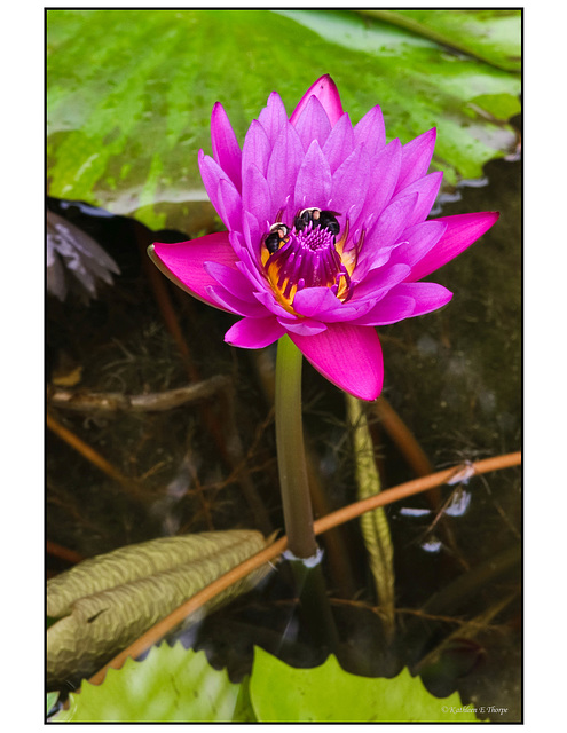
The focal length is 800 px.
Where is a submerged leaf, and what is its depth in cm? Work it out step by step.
Pixel: (376, 515)
Edges: (348, 394), (392, 635)
Apparent size = √((392 − 348)² + (635 − 394)²) = 245 px
Physical size ≈ 9.7 cm
Distance = focal length × physical size ÷ apparent size = 800 × 9.7 ÷ 245 = 31.7 cm
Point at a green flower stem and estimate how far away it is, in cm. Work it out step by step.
Pixel: (299, 498)
Edges: (281, 338), (317, 643)
Apparent size = √((317 − 281)² + (643 − 338)²) = 307 px
Physical size ≈ 11.9 cm
Distance = focal length × physical size ÷ apparent size = 800 × 11.9 ÷ 307 = 31.0 cm
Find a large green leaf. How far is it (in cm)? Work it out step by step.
Pixel: (239, 64)
Edges: (50, 109), (518, 78)
Apparent size = √((518 − 50)² + (109 − 78)²) = 469 px
Physical size ≈ 20.0 cm
Distance = focal length × physical size ÷ apparent size = 800 × 20.0 ÷ 469 = 34.1 cm
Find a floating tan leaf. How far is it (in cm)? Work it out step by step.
Pixel: (136, 596)
Edges: (47, 641), (258, 531)
Apparent size = √((258 − 47)² + (641 − 531)²) = 238 px
Physical size ≈ 9.3 cm
Distance = focal length × physical size ÷ apparent size = 800 × 9.3 ÷ 238 = 31.3 cm
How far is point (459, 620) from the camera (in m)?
0.32
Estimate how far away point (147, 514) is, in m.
0.32
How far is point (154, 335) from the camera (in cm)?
33.0
